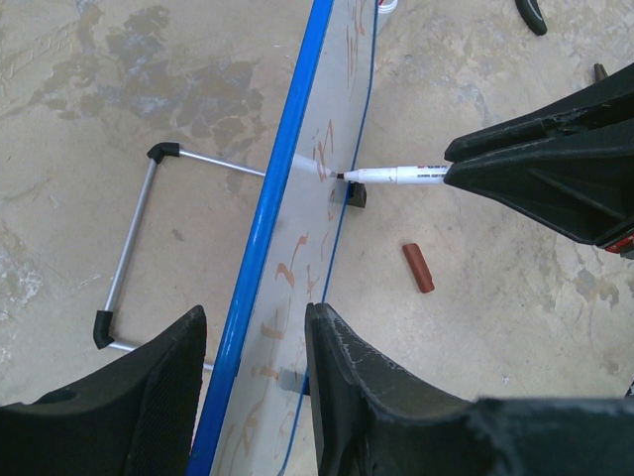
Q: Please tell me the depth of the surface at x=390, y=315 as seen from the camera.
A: 34.5 cm.
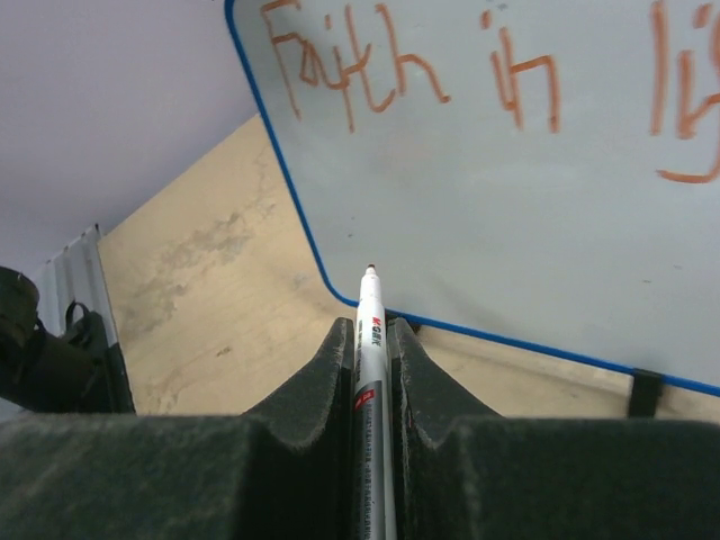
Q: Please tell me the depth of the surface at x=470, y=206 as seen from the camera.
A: 26.0 cm.
